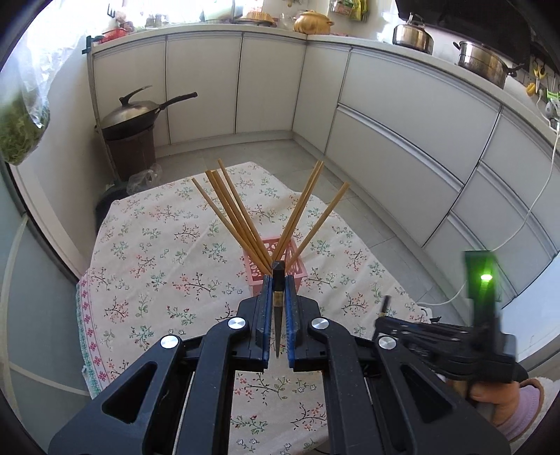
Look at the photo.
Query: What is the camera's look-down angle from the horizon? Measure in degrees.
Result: 46
